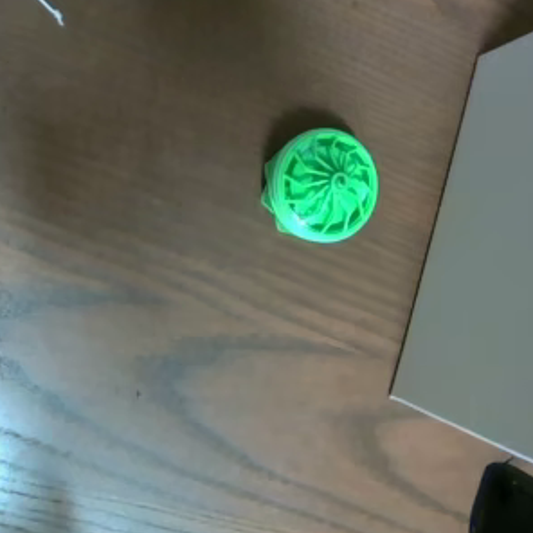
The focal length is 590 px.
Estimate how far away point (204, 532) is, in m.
0.291
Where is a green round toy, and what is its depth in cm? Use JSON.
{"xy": [319, 197], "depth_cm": 26.2}
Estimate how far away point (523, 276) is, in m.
0.236
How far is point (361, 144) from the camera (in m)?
0.293
